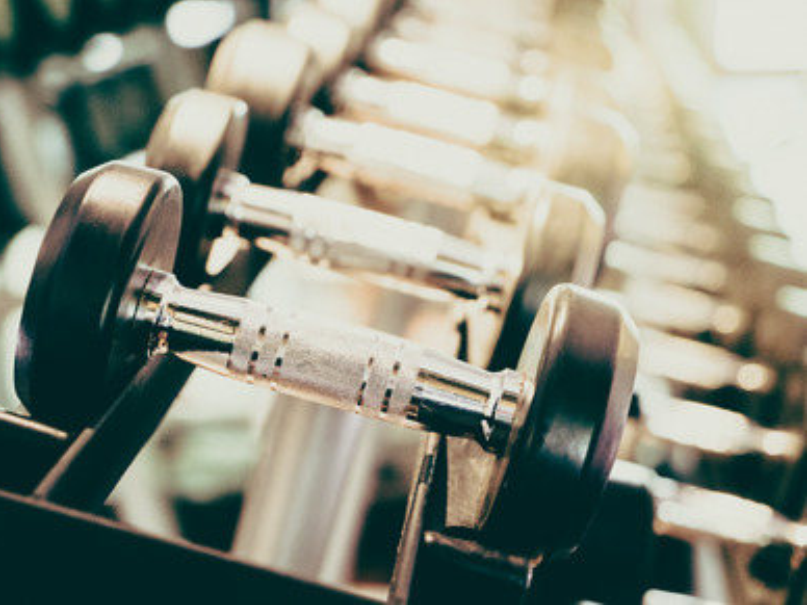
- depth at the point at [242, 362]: 52.3cm
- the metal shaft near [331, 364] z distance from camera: 51.3cm
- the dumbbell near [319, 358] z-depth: 51.4cm
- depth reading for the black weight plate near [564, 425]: 45.7cm
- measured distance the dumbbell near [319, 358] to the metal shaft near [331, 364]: 0.6cm
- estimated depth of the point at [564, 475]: 45.8cm
